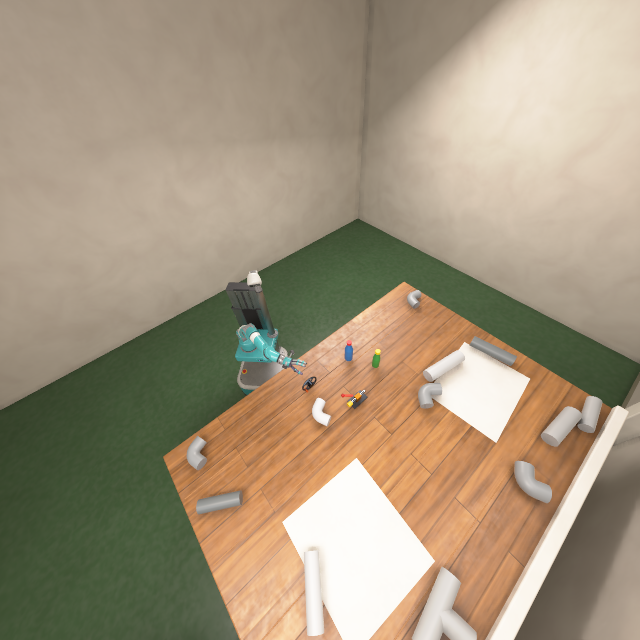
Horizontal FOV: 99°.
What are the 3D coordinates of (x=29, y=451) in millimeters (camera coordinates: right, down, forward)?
(-2593, 1174, 2434)

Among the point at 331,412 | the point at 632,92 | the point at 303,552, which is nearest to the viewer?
the point at 303,552

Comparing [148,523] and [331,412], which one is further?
[148,523]

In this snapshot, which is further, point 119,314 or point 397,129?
point 397,129

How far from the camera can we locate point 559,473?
4.797 ft

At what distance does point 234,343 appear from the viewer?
3.073 meters

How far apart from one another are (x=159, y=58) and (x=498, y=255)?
364.3 cm

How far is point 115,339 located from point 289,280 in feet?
6.977

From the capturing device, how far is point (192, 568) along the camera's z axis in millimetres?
1867

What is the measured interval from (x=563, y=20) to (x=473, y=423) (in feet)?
9.384

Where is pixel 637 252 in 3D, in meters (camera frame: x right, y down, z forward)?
(2.618, -0.557, 2.249)

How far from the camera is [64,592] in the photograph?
5.991ft

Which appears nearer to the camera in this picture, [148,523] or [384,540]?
[384,540]

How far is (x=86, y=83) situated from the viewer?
74.39 inches

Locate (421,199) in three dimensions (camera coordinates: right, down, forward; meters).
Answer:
(1.307, -1.551, 3.511)

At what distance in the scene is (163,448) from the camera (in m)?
2.386

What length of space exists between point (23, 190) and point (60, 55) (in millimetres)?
930

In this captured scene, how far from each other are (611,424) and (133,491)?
331.3 cm

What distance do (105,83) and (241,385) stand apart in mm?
2478

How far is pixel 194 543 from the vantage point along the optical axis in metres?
1.953

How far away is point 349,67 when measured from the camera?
3.036 m

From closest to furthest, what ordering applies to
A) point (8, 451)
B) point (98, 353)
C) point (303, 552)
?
point (303, 552), point (8, 451), point (98, 353)

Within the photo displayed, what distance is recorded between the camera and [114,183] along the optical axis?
2290mm
